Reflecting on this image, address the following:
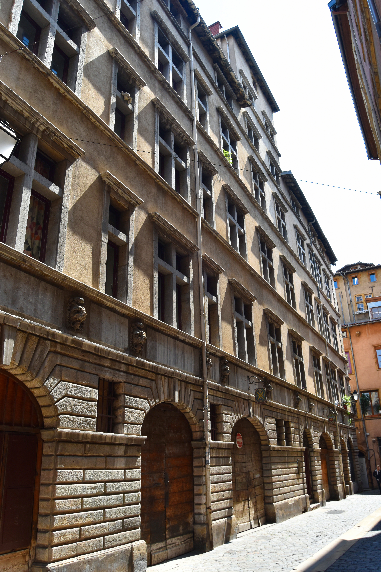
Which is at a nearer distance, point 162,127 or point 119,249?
point 119,249

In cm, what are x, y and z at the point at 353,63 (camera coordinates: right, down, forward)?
(623, -849, 1709)

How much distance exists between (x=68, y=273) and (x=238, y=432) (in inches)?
368

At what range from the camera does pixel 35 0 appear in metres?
9.55

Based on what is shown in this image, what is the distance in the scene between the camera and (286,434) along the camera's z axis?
19.6 m

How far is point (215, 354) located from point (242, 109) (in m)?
15.1

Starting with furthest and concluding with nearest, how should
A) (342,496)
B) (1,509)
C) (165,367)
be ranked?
(342,496) → (165,367) → (1,509)

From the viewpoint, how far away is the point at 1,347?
6.92m

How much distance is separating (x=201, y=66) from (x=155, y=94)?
5.90 m

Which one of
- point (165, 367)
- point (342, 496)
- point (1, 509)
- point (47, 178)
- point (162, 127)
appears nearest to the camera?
point (1, 509)

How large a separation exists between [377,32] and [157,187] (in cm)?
650

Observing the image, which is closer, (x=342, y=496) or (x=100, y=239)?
(x=100, y=239)

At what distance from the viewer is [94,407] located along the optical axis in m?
8.53

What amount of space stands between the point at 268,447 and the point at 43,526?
11.3 m

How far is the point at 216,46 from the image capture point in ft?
64.1

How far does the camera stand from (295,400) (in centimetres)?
2112

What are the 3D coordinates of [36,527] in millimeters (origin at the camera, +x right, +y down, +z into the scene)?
(-2512, 3929, 7293)

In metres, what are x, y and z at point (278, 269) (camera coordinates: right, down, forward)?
(4.55, -0.87, 23.22)

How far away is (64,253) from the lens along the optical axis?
28.6ft

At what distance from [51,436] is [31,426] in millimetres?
499

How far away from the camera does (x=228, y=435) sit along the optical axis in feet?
45.2

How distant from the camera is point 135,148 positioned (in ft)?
39.0

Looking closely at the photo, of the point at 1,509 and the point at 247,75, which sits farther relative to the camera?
the point at 247,75
